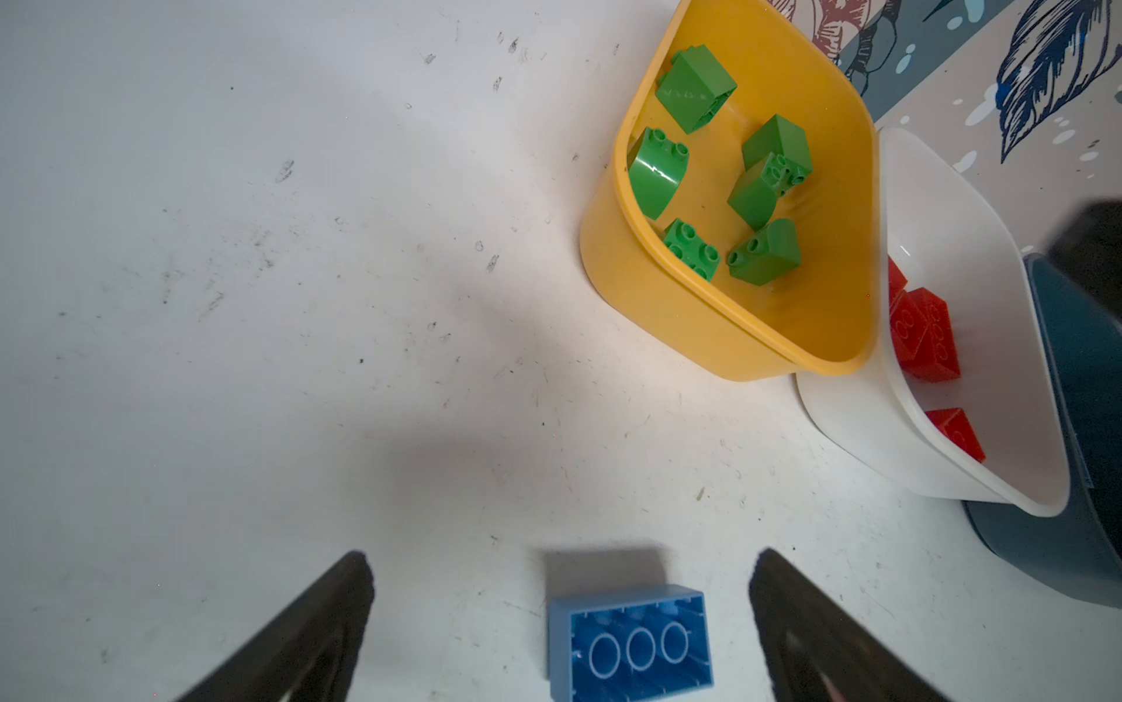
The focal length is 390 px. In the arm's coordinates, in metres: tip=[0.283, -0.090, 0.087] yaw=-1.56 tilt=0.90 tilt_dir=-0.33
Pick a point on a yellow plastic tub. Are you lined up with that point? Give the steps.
Yellow plastic tub: pixel (792, 325)
Going straight down, the gripper lands at: (478, 541)
Offset right in the image ≈ 0.182 m
Offset up in the image ≈ 0.109 m
Image right, in the arm's axes = (cos(yaw), sin(yaw)) = (cos(-1.56), sin(-1.56)) = (0.011, -1.000)
Image up, in the arm's axes = (-sin(yaw), cos(yaw)) = (1.000, 0.011)
Move = offset right × image right + offset up × image up = 0.182 × (0.011, -1.000) + 0.109 × (1.000, 0.011) = (0.111, -0.181) m
Goal = tip + move = (0.283, -0.090) + (0.111, -0.181) = (0.394, -0.271) m
Distance to move = √(0.111² + (-0.181)²) = 0.212 m
Lined up (within 0.02 m)? 0.212 ≥ 0.02, so no
